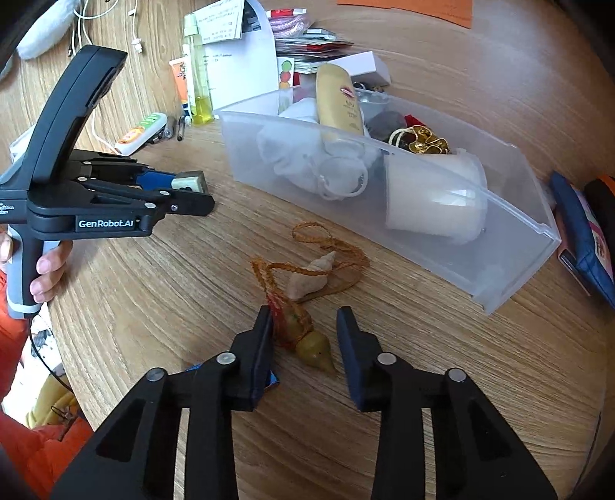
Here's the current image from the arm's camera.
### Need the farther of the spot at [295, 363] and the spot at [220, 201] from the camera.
spot at [220, 201]

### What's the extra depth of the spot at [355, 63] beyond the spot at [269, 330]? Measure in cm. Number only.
13.0

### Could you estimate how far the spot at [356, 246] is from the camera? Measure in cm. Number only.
16.3

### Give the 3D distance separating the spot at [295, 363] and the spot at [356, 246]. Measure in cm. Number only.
8.9

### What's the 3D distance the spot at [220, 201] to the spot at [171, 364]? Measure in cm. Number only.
14.0

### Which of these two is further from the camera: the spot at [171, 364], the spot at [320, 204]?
spot at [320, 204]

